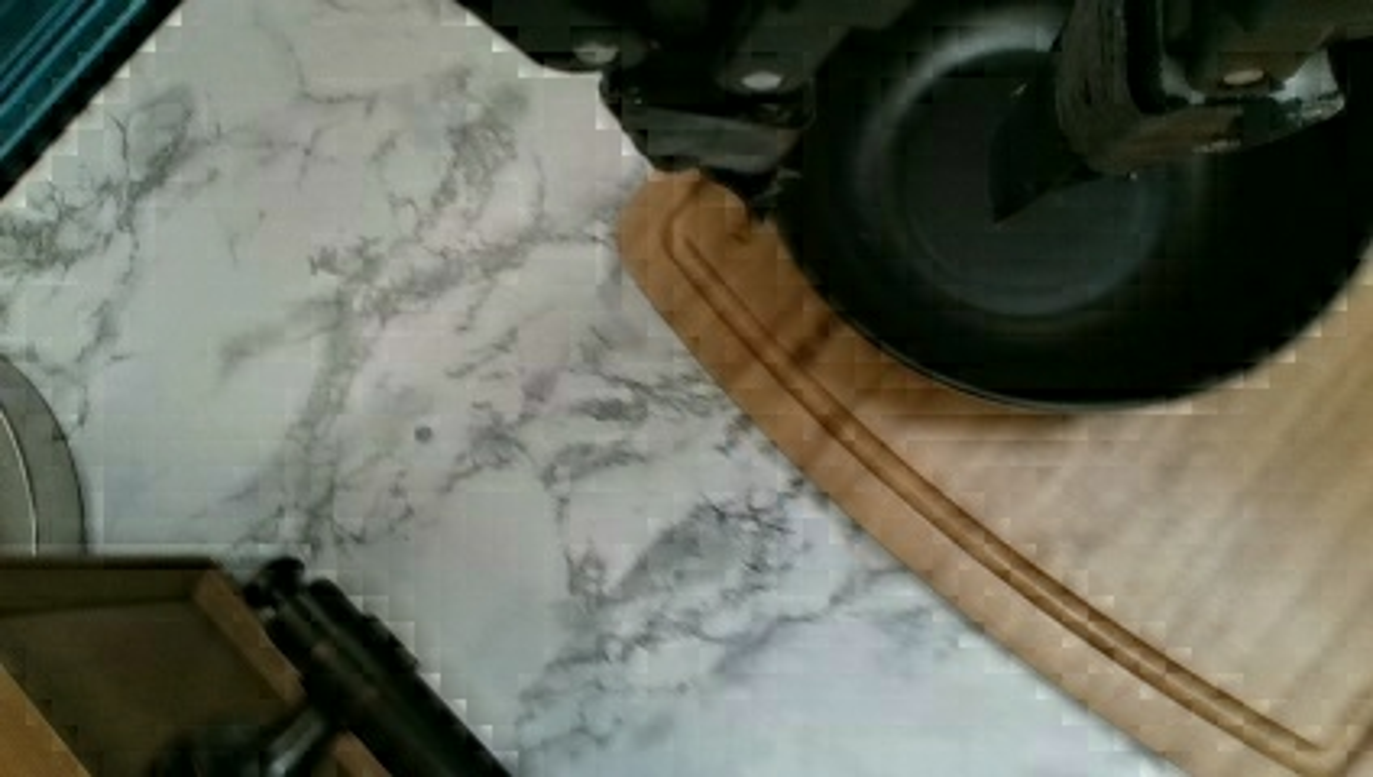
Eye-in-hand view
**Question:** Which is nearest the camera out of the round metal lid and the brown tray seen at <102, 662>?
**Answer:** brown tray

